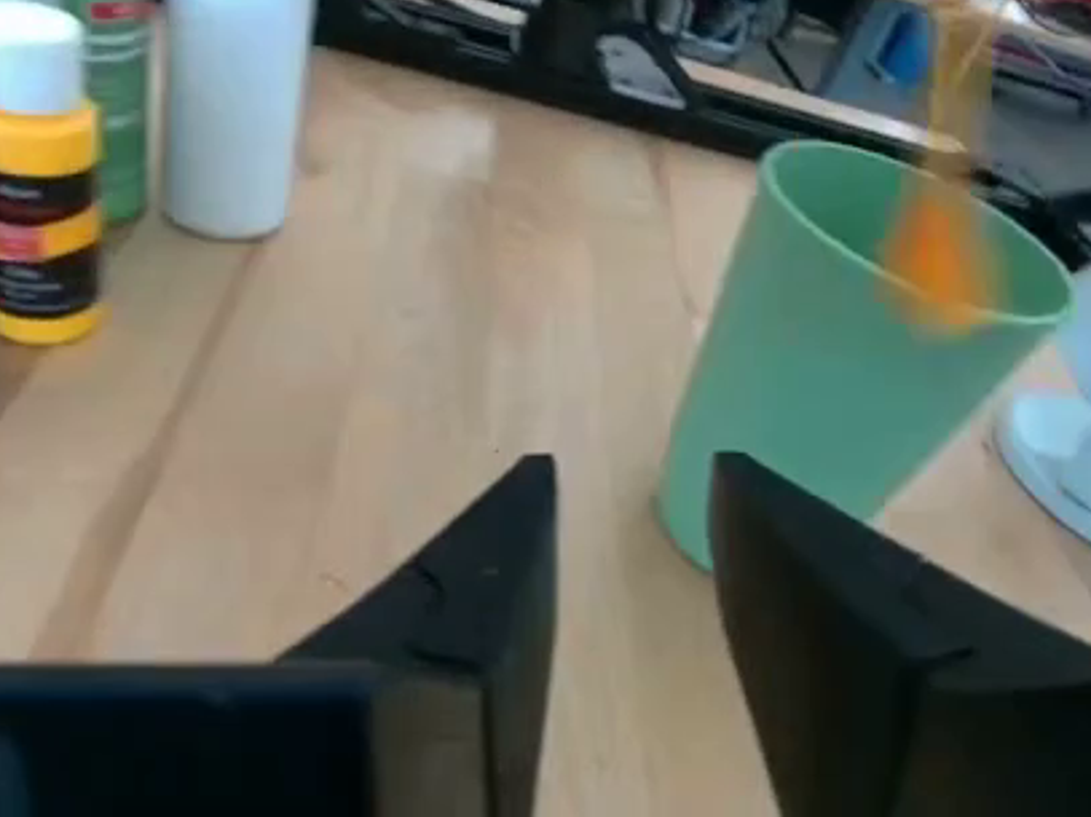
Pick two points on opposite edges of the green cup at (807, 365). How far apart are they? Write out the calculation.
Physical size: about 6.9 cm
Edges: (710, 333), (964, 418)
Apparent size = sqrt((964 - 710)^2 + (418 - 333)^2) = 268 px
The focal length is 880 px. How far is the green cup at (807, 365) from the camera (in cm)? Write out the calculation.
Distance = focal length * physical size / apparent size = 880 * 6.9 / 268 = 22.7 cm
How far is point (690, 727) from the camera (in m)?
0.23
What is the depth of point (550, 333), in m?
0.36
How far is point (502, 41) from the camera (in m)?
0.56
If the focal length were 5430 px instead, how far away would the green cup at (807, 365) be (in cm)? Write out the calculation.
Distance = focal length * physical size / apparent size = 5430 * 6.9 / 268 = 139.8 cm
